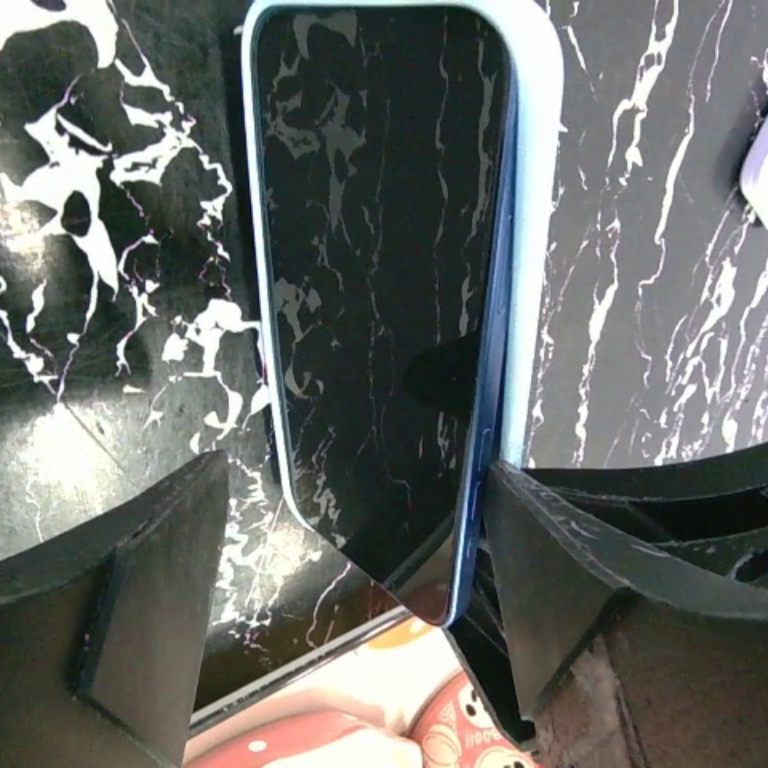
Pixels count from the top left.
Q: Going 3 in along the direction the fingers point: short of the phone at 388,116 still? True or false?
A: false
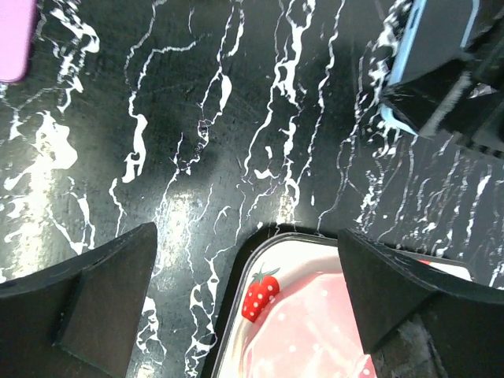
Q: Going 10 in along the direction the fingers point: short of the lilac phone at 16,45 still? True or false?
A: false
